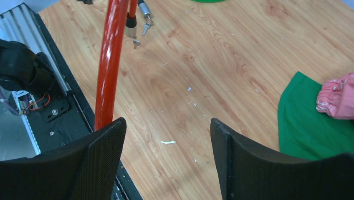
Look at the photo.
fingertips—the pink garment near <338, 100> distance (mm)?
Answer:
about 380 mm
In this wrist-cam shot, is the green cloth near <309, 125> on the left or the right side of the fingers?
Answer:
right
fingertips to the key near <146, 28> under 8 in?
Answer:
no
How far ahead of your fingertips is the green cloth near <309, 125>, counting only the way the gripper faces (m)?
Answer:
about 0.125 m
